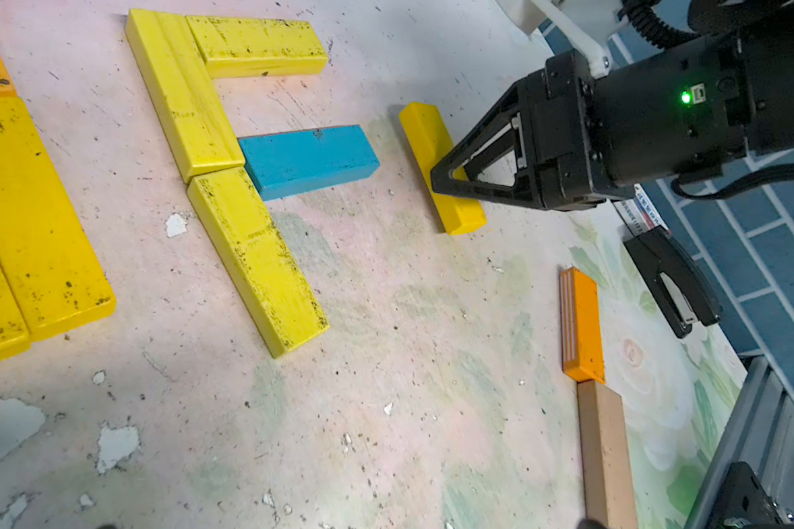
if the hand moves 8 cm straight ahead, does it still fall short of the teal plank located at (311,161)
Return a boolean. true
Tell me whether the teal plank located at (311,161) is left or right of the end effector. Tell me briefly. Left, I think.
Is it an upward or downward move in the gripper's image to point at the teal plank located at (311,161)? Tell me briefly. Up, in the image.
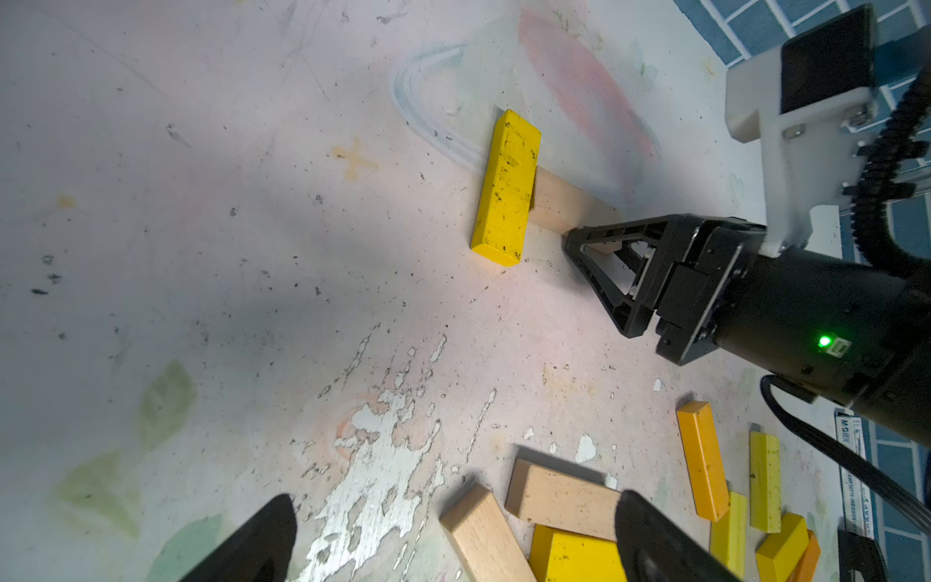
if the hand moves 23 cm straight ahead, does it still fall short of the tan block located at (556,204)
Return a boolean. false
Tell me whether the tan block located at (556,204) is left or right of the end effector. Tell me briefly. Right, I think.
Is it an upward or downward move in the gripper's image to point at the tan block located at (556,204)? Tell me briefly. Up, in the image.
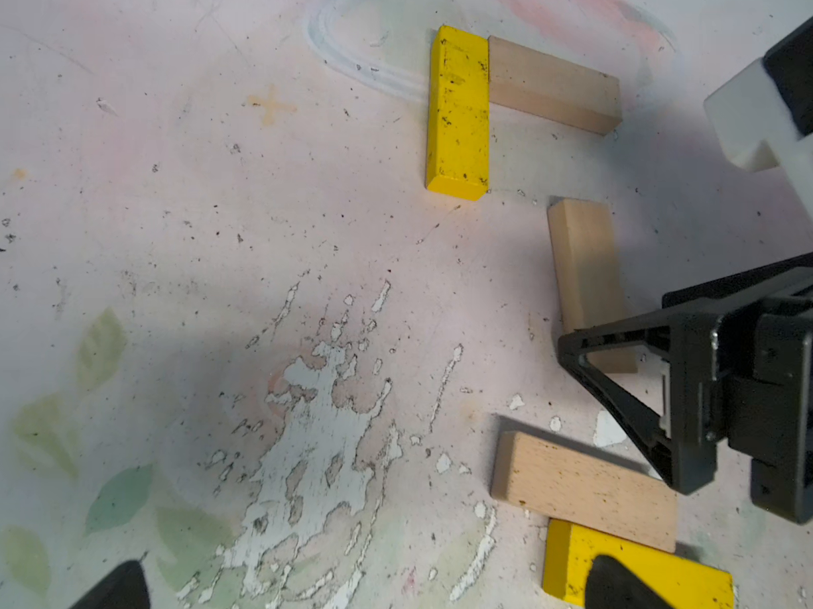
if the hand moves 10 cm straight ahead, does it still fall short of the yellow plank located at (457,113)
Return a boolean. true
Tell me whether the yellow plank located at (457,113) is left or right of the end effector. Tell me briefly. Right, I think.
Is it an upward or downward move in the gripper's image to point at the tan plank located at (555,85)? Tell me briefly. Up, in the image.
